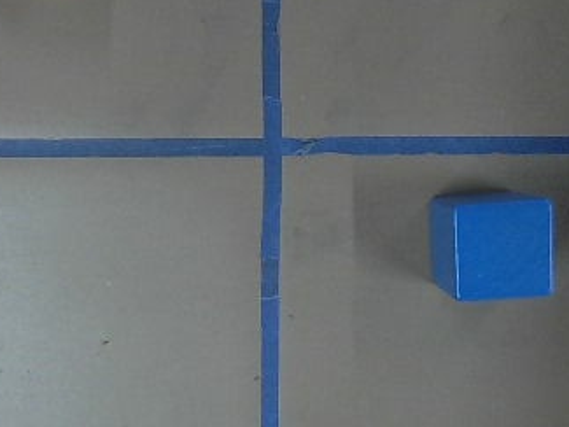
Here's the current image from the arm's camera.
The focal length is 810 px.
1. How far off is the surface at <450, 123> from whoever took this picture in cm?
45.2
2. What depth would a depth sensor at the camera report for the surface at <34, 408> in cm?
45.3
3. For this image, is the surface at <422, 370> less than 90 cm away from the camera? (yes/no)
yes
4. Tell me how far into the scene the surface at <245, 357> sits, measured from the camera. Give it in cm.
45.7
5. What's the depth of the surface at <393, 240> in this frame in cm?
45.6
6. What's the camera's distance to the surface at <184, 261> in cm?
45.0
7. In three-dimensional space, how far apart are the surface at <245, 357> and the surface at <393, 240> in cm?
10.6
